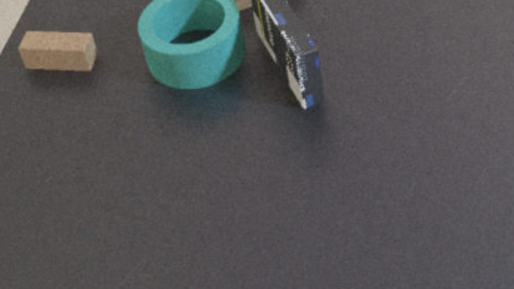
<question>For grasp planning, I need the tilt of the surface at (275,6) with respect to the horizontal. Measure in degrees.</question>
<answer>about 0 degrees</answer>
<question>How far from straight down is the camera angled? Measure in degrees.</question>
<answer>about 43 degrees</answer>
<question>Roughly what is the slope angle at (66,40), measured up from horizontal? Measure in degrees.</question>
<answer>about 0 degrees</answer>
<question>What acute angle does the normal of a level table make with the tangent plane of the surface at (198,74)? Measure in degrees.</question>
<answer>about 0 degrees</answer>
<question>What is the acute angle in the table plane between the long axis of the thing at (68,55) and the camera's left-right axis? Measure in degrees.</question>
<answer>about 12 degrees</answer>
